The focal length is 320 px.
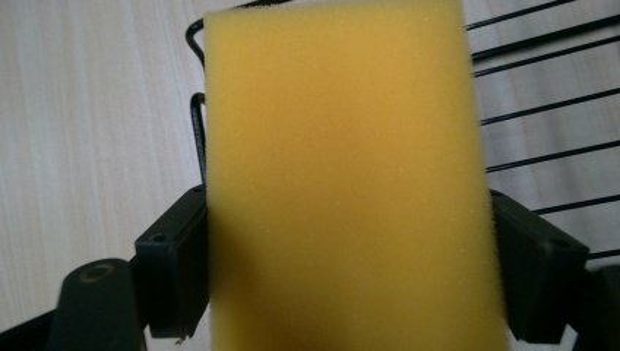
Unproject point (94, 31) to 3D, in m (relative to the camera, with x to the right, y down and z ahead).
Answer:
(-0.129, -0.086, 0.189)

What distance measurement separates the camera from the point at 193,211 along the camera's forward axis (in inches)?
2.80

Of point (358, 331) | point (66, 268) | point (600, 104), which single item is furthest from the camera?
point (66, 268)

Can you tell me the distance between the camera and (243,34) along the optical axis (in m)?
0.071

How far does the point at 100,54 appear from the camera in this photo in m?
0.187

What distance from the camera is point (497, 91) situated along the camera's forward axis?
14.6cm

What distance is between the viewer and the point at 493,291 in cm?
6.7

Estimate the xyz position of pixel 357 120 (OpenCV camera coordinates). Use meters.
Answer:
(0.010, -0.011, 0.067)

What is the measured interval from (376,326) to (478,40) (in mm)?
144

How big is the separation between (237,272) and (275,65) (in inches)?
1.80

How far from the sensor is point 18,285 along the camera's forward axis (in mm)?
185

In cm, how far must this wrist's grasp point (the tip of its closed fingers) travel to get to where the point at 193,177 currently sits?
9.2

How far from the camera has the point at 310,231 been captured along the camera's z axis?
2.59 inches

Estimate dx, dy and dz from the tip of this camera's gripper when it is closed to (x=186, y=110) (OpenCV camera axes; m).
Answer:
(-0.076, -0.042, 0.062)

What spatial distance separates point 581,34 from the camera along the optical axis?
14.2 cm

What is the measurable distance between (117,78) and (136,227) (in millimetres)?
87

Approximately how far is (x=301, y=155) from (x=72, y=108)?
7.39 inches

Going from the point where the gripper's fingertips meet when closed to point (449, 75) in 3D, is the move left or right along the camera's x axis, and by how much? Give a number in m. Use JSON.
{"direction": "right", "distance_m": 0.021}

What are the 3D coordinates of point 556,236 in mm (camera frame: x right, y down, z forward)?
(48, 12, 61)

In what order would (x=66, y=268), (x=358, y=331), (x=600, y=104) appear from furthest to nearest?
(x=66, y=268), (x=600, y=104), (x=358, y=331)

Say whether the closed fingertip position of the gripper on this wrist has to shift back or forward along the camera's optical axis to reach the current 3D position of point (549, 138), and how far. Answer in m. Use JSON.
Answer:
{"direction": "forward", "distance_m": 0.028}

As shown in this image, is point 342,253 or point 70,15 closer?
point 342,253

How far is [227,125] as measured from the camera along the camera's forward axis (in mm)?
71

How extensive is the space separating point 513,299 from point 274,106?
6.4 cm

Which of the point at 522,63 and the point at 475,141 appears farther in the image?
the point at 522,63

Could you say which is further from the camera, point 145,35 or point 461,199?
point 145,35
